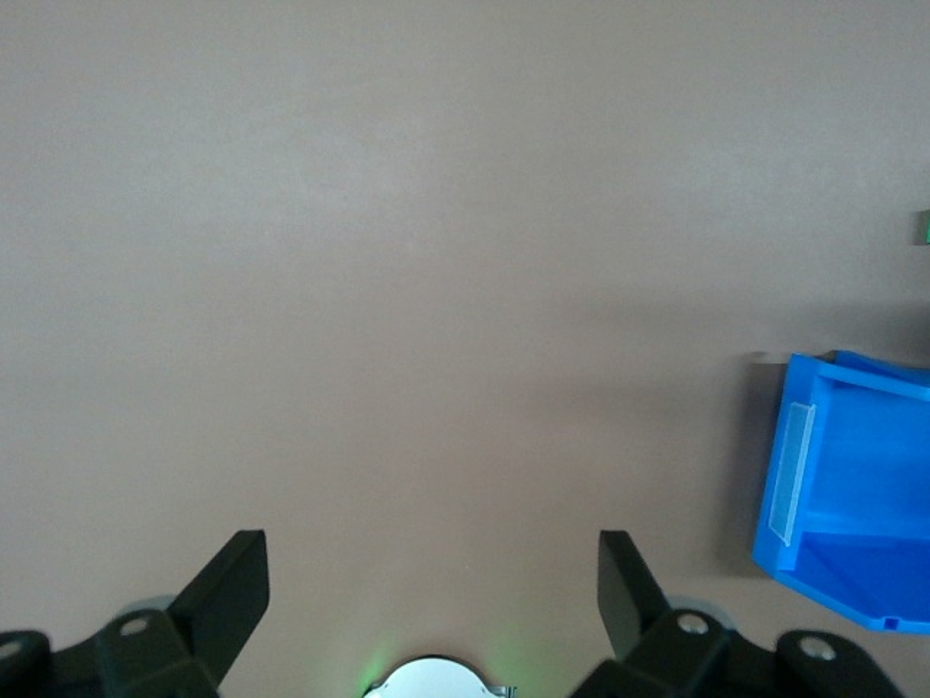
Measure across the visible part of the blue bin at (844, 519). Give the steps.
Real size ≈ 26.8 cm
Edges: (841, 352), (841, 612)
Size in the image = 612 - 352 = 260 px
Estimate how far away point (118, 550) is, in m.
0.711
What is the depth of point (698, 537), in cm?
67.4
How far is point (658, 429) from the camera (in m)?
0.648
